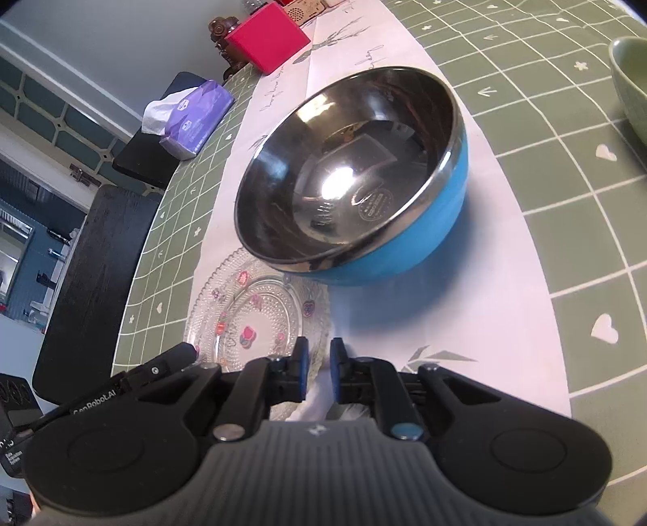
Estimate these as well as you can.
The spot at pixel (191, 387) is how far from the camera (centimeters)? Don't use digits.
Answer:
eight centimetres
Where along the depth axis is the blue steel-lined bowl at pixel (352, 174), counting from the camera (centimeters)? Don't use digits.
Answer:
seventeen centimetres
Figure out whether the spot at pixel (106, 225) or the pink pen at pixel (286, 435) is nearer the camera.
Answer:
pink pen not visible
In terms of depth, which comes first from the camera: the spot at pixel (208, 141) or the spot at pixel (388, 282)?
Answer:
the spot at pixel (388, 282)
